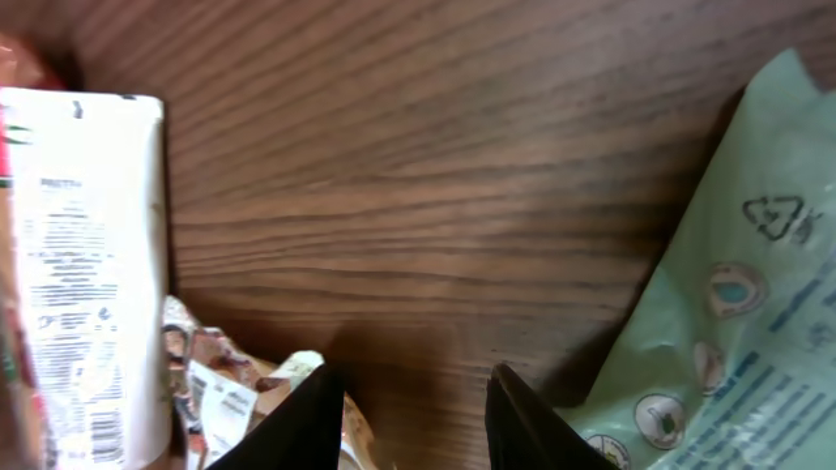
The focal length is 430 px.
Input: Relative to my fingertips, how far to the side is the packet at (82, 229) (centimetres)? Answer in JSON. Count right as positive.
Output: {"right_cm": -15.1}
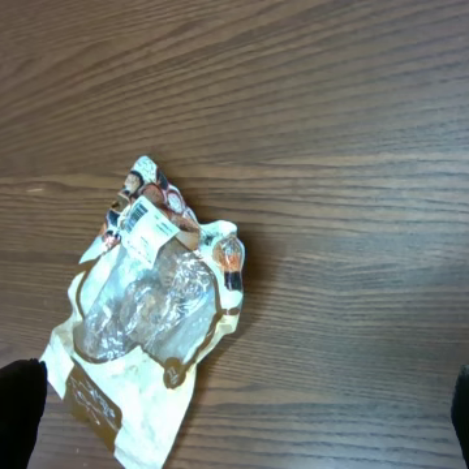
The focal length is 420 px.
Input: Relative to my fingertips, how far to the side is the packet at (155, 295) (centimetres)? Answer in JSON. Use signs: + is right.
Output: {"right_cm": -6.8}
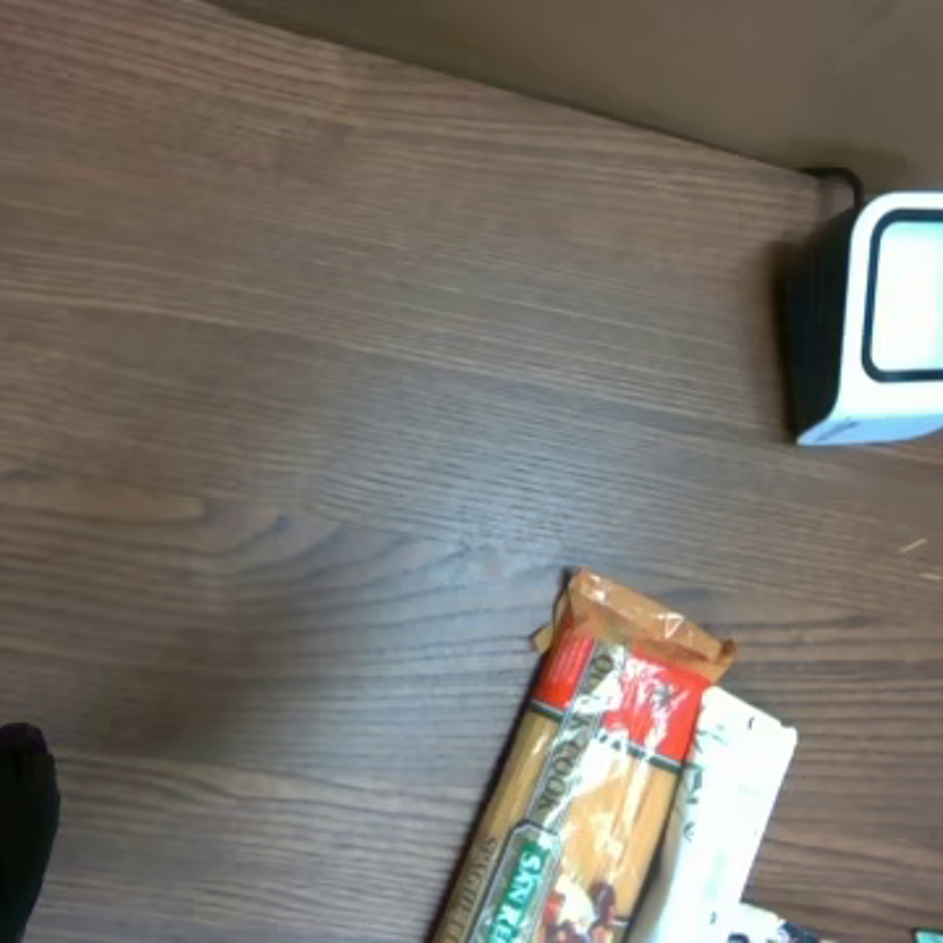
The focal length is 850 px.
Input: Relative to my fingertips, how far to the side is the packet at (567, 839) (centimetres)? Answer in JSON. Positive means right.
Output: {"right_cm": 3.6}
